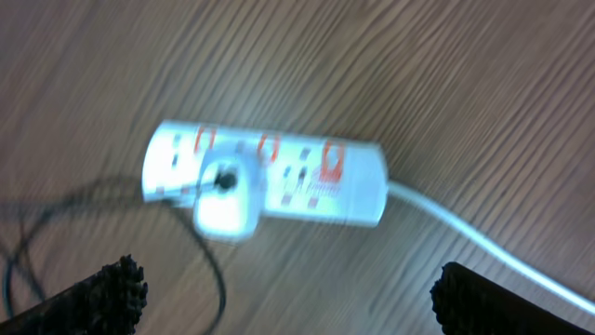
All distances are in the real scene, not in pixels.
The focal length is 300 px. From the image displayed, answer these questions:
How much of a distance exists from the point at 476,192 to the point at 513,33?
0.141 m

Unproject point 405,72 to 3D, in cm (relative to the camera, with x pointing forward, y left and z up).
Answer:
(26.4, -9.8, 8.3)

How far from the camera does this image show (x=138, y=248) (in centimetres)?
28.6

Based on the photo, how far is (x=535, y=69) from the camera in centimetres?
26.1

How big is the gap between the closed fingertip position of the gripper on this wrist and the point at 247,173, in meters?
0.129

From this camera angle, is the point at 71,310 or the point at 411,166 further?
the point at 411,166

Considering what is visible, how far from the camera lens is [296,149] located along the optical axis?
0.817 feet

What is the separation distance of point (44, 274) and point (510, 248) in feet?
1.461

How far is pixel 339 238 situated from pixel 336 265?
26 millimetres

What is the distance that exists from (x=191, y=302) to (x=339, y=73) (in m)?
0.256

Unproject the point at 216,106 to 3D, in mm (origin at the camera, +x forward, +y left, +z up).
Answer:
(272, 71, 54)

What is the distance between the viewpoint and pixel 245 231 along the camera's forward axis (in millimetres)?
230

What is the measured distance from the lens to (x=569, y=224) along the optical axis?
0.272 meters

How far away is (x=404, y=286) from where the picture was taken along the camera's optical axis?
28.2cm

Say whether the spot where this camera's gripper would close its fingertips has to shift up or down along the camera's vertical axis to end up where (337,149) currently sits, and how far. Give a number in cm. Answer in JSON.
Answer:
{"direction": "up", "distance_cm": 4.9}

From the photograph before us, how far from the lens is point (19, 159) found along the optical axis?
28.3 cm

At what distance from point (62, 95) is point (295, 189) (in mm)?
233

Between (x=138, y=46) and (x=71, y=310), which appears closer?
(x=71, y=310)

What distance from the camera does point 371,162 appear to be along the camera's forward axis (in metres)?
0.248

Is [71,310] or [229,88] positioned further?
[229,88]

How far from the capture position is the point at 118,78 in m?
0.273

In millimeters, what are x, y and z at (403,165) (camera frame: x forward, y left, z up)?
(271, -98, 1)

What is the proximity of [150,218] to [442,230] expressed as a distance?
27.3 cm

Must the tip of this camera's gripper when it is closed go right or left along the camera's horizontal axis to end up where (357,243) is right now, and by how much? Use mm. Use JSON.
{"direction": "right", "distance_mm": 59}

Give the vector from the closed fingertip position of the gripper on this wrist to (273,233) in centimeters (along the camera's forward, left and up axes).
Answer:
(18.6, 1.9, -2.7)
